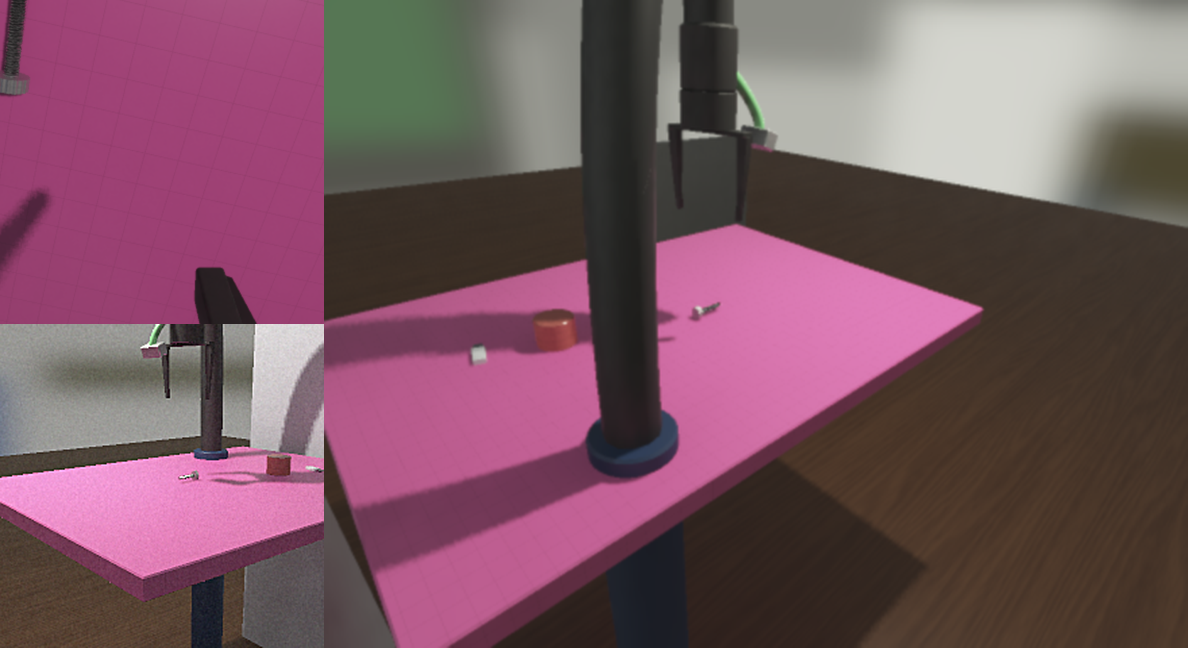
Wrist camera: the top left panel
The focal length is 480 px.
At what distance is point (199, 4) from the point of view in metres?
0.23

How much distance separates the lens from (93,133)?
10.12 inches

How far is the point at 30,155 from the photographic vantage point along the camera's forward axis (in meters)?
0.26

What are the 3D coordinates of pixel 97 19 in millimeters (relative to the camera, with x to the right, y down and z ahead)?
(-32, -70, 234)

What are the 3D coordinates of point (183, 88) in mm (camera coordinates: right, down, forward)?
(11, -38, 251)

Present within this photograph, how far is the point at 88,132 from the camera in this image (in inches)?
10.10

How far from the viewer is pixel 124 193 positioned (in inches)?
10.71

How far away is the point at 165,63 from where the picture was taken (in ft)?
0.81

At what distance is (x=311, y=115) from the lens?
0.26m

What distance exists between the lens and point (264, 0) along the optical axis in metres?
0.24

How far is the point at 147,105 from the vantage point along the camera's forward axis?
0.25m

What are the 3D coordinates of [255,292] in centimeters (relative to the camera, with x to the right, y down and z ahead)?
(5.5, 7.7, 30.3)
